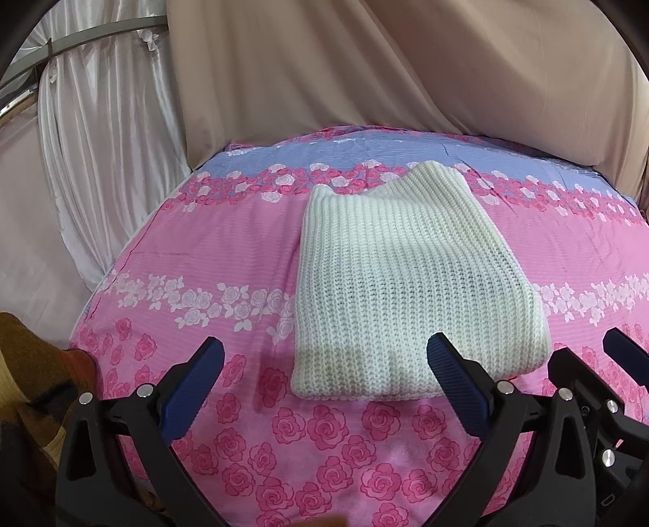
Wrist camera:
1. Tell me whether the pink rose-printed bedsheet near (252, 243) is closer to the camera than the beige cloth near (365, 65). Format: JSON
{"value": true}
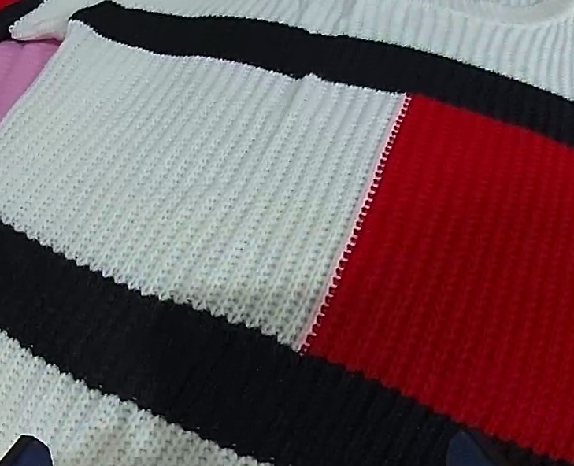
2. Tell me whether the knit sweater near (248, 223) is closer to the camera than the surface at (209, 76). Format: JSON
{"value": true}
